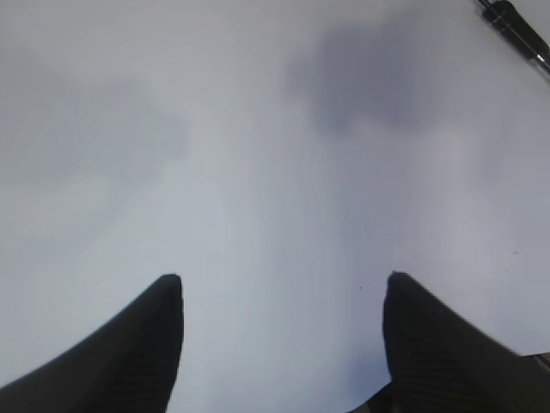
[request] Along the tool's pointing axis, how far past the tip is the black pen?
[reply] That'd be 0.187 m.
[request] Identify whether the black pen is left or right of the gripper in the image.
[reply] Right, no doubt.
